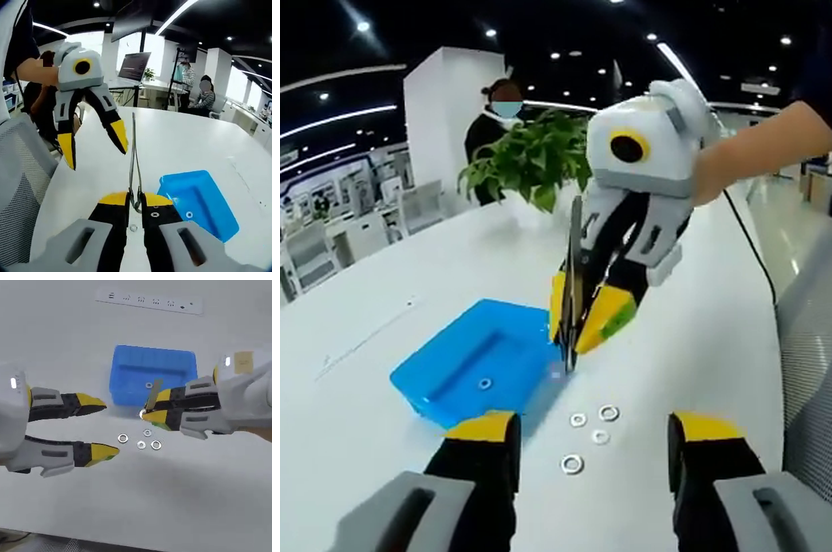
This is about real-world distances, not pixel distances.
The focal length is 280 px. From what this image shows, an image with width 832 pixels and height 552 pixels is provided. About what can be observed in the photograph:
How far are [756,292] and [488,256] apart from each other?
57.1 cm

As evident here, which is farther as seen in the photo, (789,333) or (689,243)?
(689,243)

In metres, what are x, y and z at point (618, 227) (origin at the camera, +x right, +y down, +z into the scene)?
(0.048, -0.038, 0.213)

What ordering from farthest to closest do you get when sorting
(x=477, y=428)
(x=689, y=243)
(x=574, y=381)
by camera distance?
(x=689, y=243), (x=574, y=381), (x=477, y=428)

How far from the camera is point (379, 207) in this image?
265.4 centimetres

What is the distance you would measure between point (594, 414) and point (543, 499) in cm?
9.6

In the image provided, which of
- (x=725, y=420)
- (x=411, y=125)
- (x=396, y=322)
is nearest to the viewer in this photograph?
(x=725, y=420)

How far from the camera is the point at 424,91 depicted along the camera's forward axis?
8.789ft

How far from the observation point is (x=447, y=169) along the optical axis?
2.901 meters

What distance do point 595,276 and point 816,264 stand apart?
33.1 cm

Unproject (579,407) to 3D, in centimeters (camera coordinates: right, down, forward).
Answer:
(2.0, 12.5, 25.0)

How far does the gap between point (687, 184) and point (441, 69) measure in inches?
140.03

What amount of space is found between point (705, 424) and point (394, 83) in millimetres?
5078

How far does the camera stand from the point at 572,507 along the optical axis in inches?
6.19

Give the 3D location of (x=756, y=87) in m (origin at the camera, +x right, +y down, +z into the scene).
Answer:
(3.636, -3.726, 3.481)

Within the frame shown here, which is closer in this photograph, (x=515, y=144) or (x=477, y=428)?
(x=477, y=428)

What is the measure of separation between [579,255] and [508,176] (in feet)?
1.866

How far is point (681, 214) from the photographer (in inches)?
7.07

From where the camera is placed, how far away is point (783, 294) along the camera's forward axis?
1.064 ft

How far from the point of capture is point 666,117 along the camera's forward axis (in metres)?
0.149

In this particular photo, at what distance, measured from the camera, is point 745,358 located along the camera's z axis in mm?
258

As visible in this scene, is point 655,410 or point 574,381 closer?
point 655,410

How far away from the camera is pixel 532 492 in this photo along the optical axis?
0.567 feet
